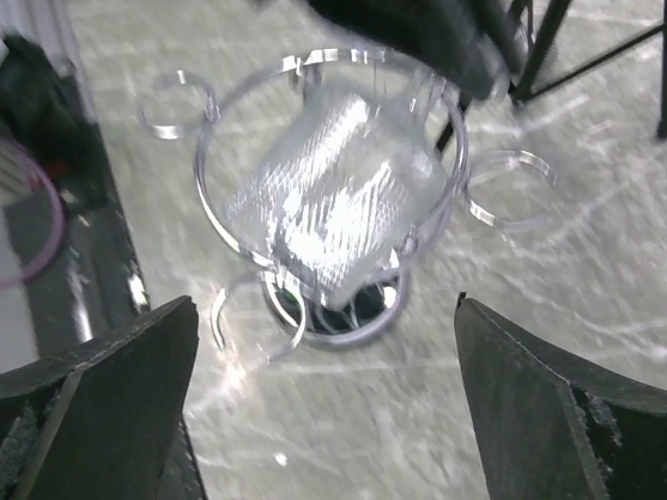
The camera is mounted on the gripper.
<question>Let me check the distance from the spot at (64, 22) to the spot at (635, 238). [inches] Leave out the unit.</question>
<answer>29.9</answer>
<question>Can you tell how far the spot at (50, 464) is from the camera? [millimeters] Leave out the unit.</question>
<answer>77</answer>
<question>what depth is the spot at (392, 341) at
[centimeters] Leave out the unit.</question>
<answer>45.4</answer>
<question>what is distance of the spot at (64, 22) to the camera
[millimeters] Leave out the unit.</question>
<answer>646</answer>
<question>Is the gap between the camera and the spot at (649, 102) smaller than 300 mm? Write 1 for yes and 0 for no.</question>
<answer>0</answer>
